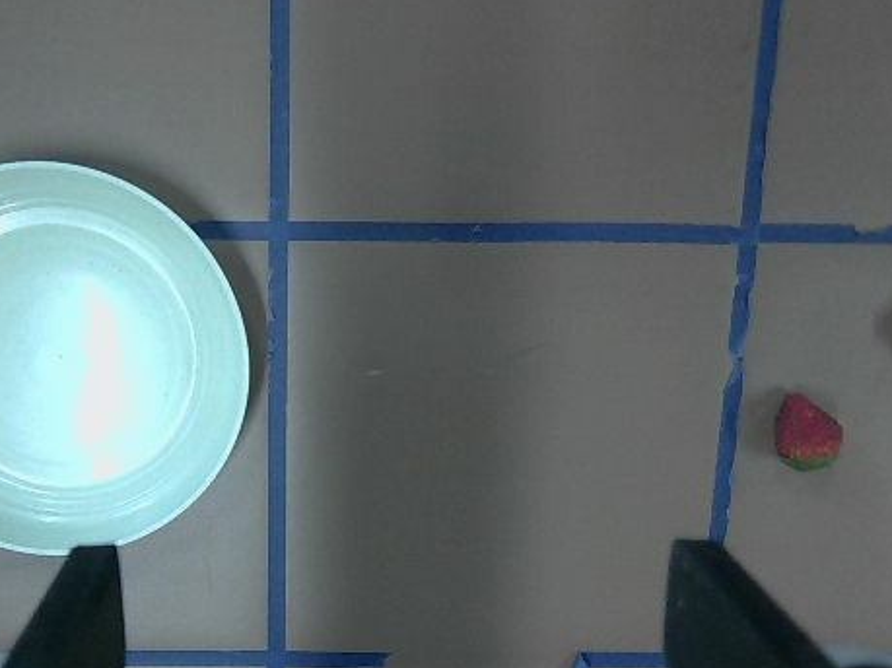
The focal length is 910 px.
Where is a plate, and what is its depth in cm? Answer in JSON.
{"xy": [49, 356], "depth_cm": 46.5}
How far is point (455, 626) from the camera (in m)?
0.50
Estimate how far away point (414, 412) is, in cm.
47.5
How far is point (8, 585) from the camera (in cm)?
49.3
